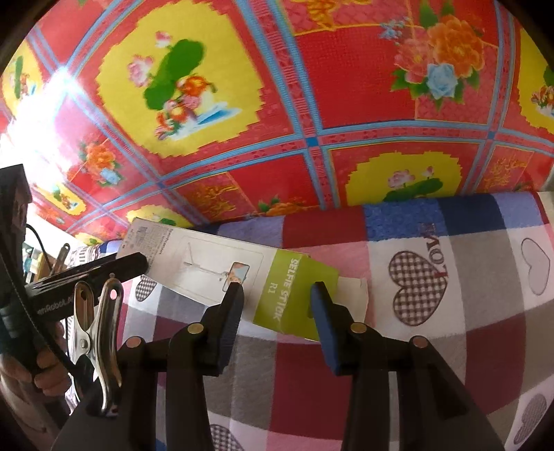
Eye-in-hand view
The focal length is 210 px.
**How much farther into the scene does the spot at 289,222 lie than the spot at 303,73?**
0.104 m

**How much farther into the scene does the spot at 167,169 lie than the spot at 369,283?**
0.023 m

**How much farther into the scene does the spot at 259,172 lie than the spot at 341,351?**
0.097 m

**How far from the camera would you say the spot at 117,103 is?**
0.100 m

